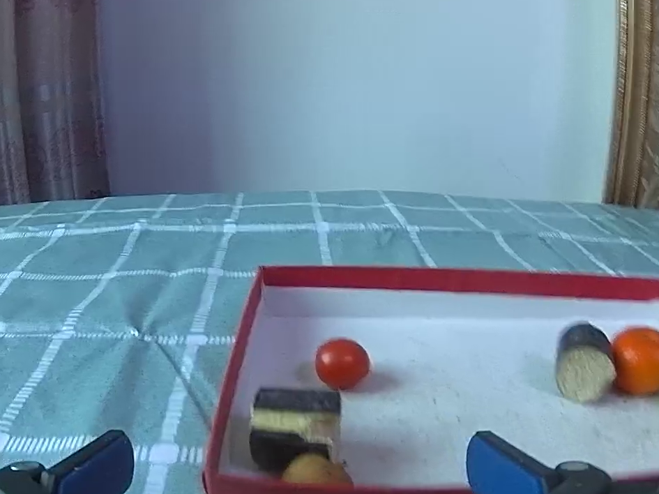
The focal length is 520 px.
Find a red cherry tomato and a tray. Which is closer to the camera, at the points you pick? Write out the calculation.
Red cherry tomato: at (341, 360), depth ≈ 25.8 cm
Tray: at (461, 347), depth ≈ 30.3 cm
Comparison: 25.8 < 30.3
Closer: red cherry tomato
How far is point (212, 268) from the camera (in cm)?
41.7
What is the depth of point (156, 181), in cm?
127.7
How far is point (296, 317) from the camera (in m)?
0.337
